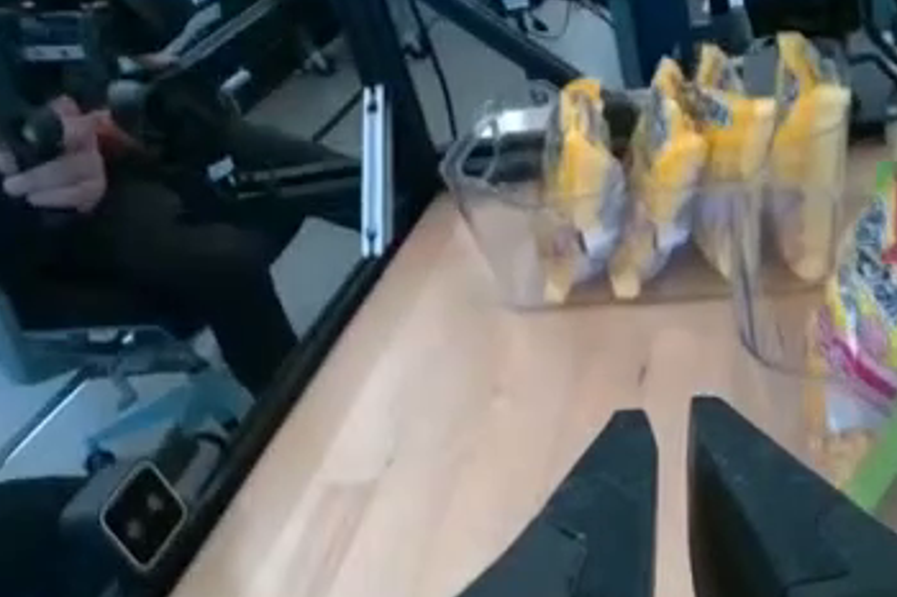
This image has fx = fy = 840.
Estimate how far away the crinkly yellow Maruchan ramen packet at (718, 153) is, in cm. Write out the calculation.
Actual span ≈ 11.5 cm
Endpoints: (698, 245), (737, 73)
Apparent span = sqrt((737 - 698)^2 + (245 - 73)^2) = 176 px
Distance from the camera = focal length * actual span / apparent span = 840 * 11.5 / 176 = 54.9 cm
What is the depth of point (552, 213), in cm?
53.7
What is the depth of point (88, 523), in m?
0.40
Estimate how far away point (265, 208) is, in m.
0.82
